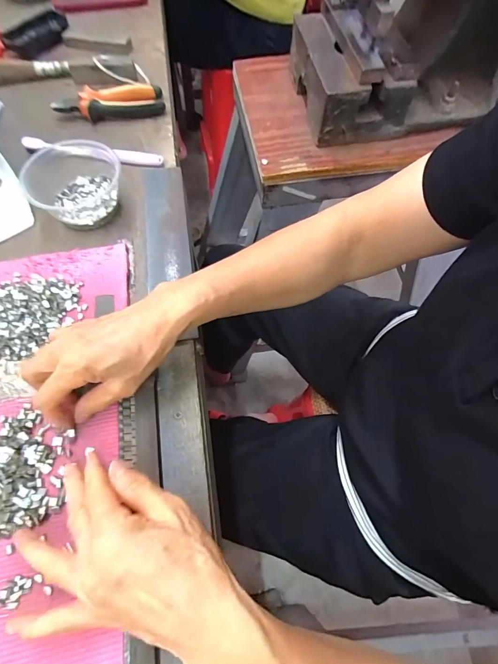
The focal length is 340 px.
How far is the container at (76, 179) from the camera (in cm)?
41.1
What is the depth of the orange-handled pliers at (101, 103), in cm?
50.1
